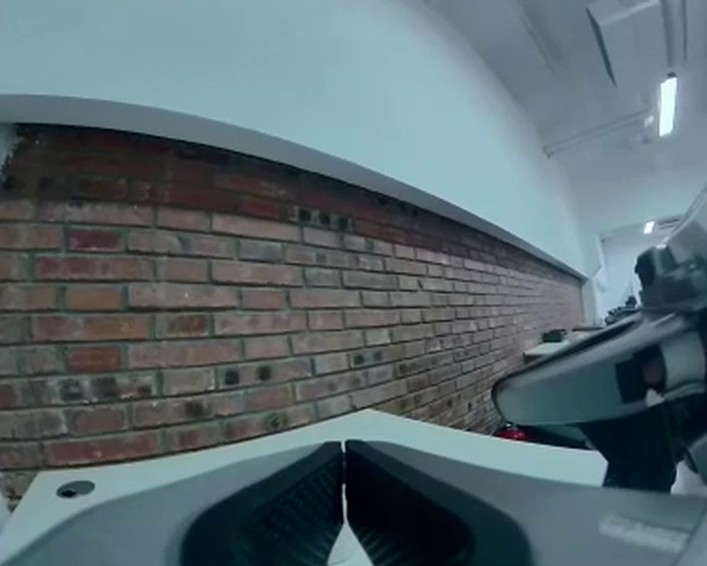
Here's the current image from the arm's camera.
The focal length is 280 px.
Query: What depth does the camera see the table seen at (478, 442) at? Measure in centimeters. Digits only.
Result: 48.9
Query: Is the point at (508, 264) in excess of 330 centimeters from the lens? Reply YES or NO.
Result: NO
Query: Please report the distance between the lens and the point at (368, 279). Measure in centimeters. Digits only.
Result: 88.6
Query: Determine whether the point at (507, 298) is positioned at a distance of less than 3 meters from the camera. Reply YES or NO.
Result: YES
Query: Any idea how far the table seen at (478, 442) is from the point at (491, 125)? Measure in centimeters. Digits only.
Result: 185.7
